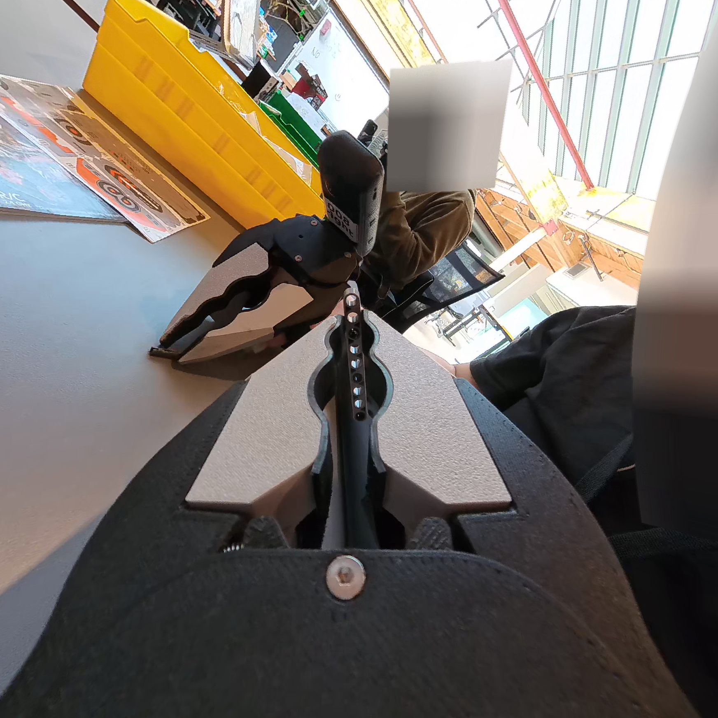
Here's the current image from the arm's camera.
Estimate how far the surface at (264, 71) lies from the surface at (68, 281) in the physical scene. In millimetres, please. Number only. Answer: 1249
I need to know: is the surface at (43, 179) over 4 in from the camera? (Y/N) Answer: Y.
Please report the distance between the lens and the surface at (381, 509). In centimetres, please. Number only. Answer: 25.6
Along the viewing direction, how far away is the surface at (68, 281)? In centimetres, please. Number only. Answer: 19.4
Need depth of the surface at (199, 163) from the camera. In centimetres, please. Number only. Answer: 38.9
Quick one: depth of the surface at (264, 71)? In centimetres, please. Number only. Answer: 104.7
